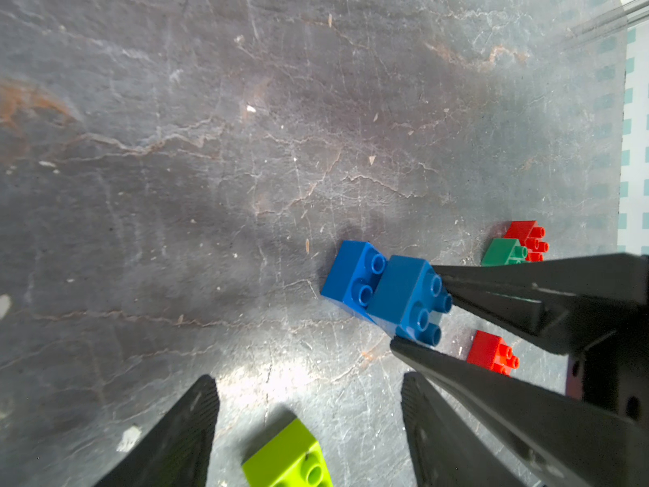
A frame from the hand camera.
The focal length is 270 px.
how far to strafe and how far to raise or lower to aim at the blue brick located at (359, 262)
1.1 inches right, 0.7 inches up

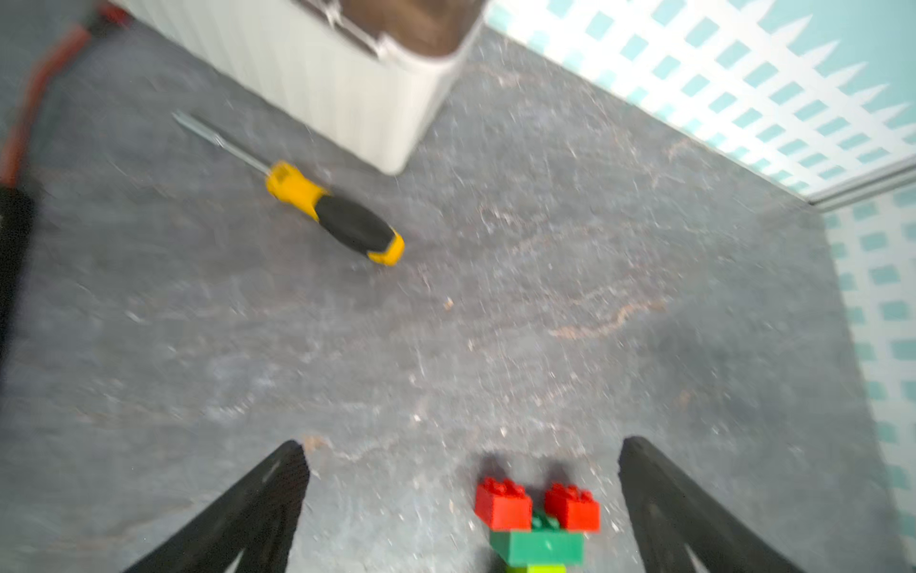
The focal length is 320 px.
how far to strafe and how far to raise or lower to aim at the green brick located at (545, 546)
2.4 inches right, 6.9 inches down

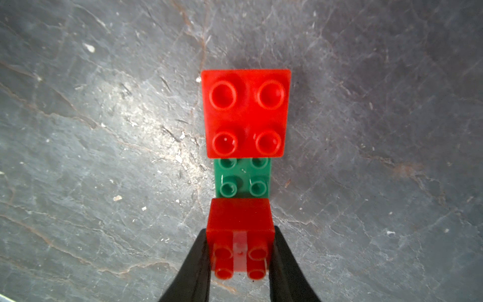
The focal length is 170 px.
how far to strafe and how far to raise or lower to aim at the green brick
0.1 inches right, 1.4 inches up

